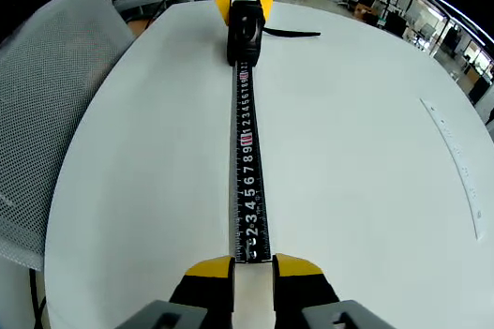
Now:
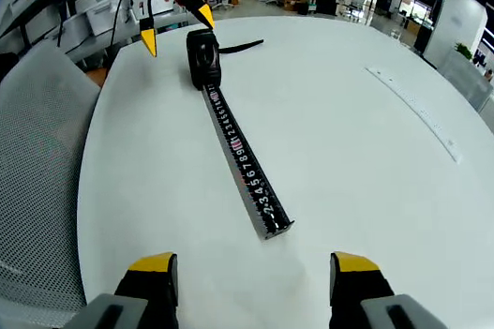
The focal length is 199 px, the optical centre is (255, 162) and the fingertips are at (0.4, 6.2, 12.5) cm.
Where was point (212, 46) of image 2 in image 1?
[255, 20]
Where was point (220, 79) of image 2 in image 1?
[257, 59]
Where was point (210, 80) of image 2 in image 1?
[245, 57]
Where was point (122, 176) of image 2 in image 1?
[117, 134]
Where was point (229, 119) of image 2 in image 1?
[249, 107]
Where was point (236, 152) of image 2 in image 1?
[243, 148]
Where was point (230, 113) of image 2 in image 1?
[252, 101]
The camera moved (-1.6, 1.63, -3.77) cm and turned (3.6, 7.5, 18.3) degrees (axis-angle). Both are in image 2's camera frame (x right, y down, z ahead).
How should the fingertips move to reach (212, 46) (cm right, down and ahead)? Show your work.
Match in image 1: (255, 20)
Lens distortion: large, but it mostly cancels out here
Without the rotation = (255, 20) rotated by (-3.6, -7.5, -18.3) degrees = (188, 46)
Disparity in x = 188 − 212 = -24 px
Pixels from centre = 188 − 255 = -67 px
Depth = (focal length × move right − pixels from centre × move ahead) ÷ disparity = (199 × (-1.6) − (-67) × (-3.77)) ÷ (-24) = (-318.4 − 252.59) ÷ (-24) = -570.99 ÷ (-24) = 23.8 cm
Right of the camera ≈ -6.0 cm
Down from the camera ≈ -16.1 cm
Offset = (right, down, depth) − fingertips = (-6.0, -16.1, 23.8) − (0.4, 6.2, 12.5) = (-6.4, -22.3, 11.3) cm
Between the fingers? no
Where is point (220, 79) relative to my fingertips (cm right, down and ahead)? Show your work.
Match in image 1: (257, 59)
Lens distortion: large, but it mostly cancels out here
Without the rotation = (257, 59) rotated by (-3.6, -7.5, -18.3) degrees = (201, 81)
Disparity in x = 201 − 220 = -19 px
Pixels from centre = 201 − 255 = -54 px
Depth = (focal length × move right − pixels from centre × move ahead) ÷ disparity = (199 × (-1.6) − (-54) × (-3.77)) ÷ (-19) = (-318.4 − 203.58) ÷ (-19) = -521.98 ÷ (-19) = 27.5 cm
Right of the camera ≈ -5.2 cm
Down from the camera ≈ -12.4 cm
Offset = (right, down, depth) − fingertips = (-5.2, -12.4, 27.5) − (0.4, 6.2, 12.5) = (-5.6, -18.6, 15.0) cm
Between the fingers? no
